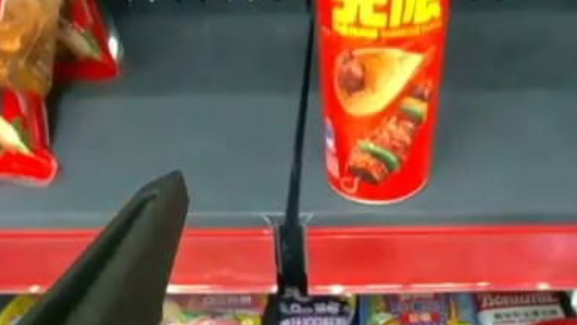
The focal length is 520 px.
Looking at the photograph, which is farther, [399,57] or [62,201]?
[62,201]

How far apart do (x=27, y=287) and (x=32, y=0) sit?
20.0 centimetres

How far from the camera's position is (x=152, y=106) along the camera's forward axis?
416 mm

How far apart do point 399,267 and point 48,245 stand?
0.211 metres

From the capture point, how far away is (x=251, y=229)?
295mm

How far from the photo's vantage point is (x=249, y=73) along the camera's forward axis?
441 mm

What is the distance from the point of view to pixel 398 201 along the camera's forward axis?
298 mm

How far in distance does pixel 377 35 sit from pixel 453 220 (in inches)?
4.58

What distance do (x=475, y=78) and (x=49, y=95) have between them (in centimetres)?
34.3

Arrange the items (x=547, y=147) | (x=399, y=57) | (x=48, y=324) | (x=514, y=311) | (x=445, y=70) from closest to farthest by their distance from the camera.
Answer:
(x=48, y=324), (x=399, y=57), (x=547, y=147), (x=445, y=70), (x=514, y=311)

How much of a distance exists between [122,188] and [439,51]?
0.213 metres

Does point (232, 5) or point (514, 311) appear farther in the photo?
point (514, 311)

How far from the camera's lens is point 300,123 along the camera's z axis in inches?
15.00

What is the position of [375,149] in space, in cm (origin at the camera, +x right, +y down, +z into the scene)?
(4.7, -0.7, 27.2)

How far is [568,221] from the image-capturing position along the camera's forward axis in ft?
0.918

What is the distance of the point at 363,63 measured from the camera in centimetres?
24.5

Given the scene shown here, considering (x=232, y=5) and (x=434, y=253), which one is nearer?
(x=434, y=253)

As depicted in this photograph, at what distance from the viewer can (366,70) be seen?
0.807 feet

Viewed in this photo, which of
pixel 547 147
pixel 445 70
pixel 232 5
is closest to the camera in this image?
pixel 547 147

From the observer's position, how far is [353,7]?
0.231 metres

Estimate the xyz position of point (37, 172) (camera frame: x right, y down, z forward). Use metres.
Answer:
(-0.165, 0.008, 0.363)

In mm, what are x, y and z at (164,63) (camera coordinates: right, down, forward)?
(-104, -83, 466)

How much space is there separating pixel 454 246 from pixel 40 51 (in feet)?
1.073
